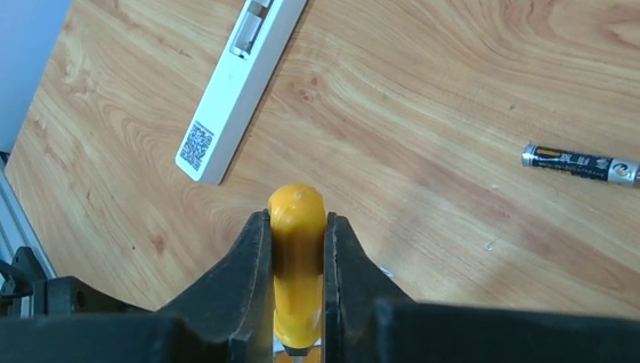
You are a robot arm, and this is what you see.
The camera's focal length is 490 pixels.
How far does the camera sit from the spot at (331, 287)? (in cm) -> 9.1 centimeters.
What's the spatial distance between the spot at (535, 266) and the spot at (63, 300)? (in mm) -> 208 millimeters
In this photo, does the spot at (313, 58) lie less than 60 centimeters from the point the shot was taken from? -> Yep.
